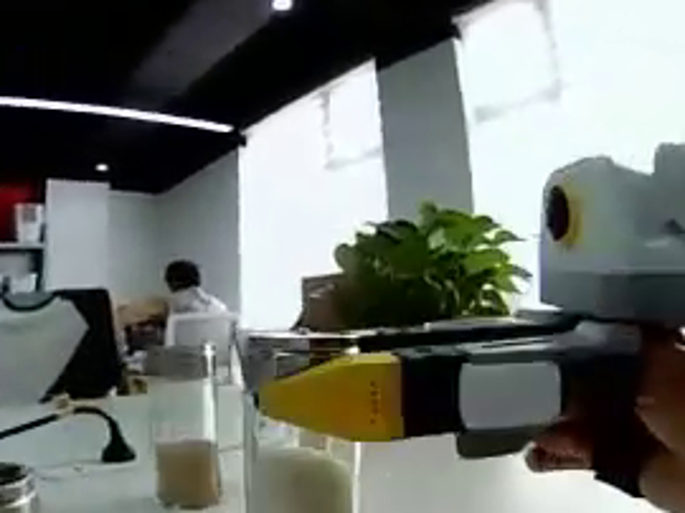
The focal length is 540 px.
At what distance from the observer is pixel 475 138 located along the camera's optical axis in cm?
286.0

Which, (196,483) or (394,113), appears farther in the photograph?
(394,113)

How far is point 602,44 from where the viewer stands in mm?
2298

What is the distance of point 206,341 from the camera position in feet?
8.47

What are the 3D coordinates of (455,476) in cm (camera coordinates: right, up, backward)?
(9.8, -18.0, -41.4)

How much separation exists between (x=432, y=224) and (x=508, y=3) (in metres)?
2.31

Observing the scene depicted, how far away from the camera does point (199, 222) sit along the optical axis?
5.09 metres

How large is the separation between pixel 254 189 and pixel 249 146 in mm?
430

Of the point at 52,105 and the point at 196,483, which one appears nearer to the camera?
the point at 196,483

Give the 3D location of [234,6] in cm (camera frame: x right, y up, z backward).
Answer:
(-63.2, 160.0, -306.5)

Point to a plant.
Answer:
[427,265]

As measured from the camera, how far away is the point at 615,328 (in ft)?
0.56

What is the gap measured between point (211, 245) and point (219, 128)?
114.0 centimetres

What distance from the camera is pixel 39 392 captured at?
0.98 meters

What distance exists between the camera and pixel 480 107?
2863mm

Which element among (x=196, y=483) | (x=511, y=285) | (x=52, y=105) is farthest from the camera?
(x=52, y=105)

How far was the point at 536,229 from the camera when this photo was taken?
2.54m

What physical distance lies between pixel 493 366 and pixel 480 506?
234 millimetres
